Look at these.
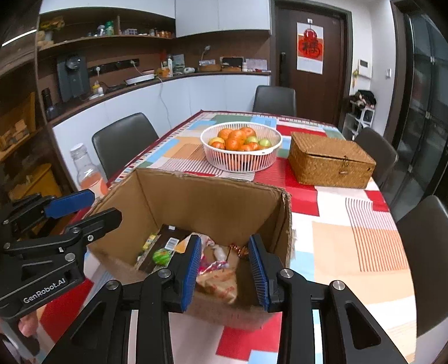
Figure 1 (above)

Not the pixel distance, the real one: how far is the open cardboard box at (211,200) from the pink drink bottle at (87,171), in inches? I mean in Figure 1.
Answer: about 11.3 inches
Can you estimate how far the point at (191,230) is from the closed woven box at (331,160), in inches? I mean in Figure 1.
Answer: about 14.7 inches
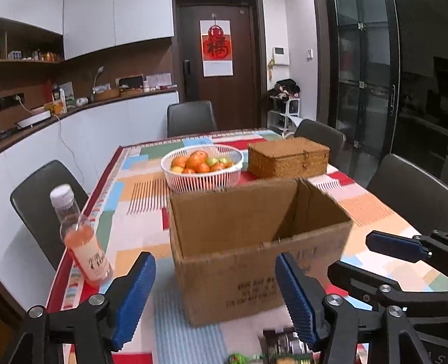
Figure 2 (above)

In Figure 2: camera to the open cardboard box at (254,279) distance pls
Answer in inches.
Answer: about 9.9 inches
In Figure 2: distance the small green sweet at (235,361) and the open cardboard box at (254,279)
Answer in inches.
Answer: about 4.5 inches
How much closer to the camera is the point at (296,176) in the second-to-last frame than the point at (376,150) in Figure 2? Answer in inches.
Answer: 38.1 inches
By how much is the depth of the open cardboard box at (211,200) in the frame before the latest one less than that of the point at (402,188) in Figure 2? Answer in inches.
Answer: 13.1 inches
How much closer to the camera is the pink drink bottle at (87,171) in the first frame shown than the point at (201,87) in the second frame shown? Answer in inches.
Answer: 79.7 inches
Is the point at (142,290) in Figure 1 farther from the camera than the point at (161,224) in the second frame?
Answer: no
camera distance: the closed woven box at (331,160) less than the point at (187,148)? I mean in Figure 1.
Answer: yes
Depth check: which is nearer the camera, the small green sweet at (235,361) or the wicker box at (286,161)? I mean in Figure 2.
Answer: the small green sweet
